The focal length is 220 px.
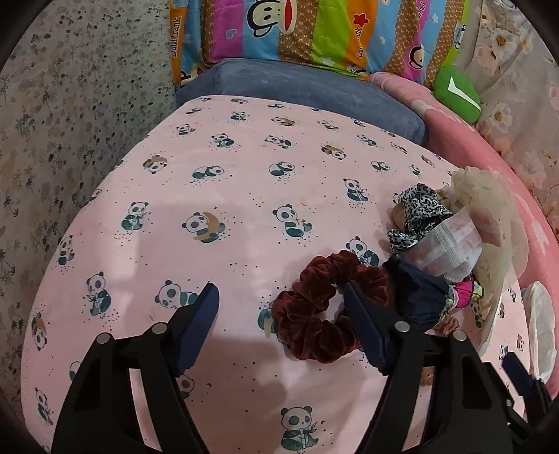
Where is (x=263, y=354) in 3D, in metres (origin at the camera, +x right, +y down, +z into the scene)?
(-0.011, 0.083, 0.122)

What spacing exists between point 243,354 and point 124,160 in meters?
0.265

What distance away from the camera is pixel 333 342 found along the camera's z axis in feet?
0.366

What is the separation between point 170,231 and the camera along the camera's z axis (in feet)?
0.545

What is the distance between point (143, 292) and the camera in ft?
0.429

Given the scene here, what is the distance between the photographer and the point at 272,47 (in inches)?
23.66

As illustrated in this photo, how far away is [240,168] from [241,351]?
0.180 m

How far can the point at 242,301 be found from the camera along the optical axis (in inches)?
5.61

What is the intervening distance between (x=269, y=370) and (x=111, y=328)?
0.386ft

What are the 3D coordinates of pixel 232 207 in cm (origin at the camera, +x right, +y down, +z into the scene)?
(-4.3, -1.8, 19.1)

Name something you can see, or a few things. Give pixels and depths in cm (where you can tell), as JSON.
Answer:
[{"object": "dark red velvet scrunchie", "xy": [325, 307], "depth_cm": 13.1}, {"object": "blue cushion", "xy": [297, 83], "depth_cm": 46.6}, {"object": "white plastic wrapper", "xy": [447, 244], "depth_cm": 13.8}, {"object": "striped cartoon pillow", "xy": [313, 31]}, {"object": "pink panda sheet", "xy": [216, 196], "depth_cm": 19.7}, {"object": "leopard scrunchie", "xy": [419, 212], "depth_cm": 16.9}]

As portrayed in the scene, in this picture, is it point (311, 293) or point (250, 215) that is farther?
point (250, 215)

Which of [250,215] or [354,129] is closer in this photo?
[250,215]

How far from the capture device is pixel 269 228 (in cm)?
18.3

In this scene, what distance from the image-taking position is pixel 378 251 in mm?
185

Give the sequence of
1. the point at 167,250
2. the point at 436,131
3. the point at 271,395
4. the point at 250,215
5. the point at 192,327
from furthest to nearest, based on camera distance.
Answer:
1. the point at 436,131
2. the point at 250,215
3. the point at 167,250
4. the point at 271,395
5. the point at 192,327

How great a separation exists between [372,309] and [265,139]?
0.815ft

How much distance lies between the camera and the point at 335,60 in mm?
690
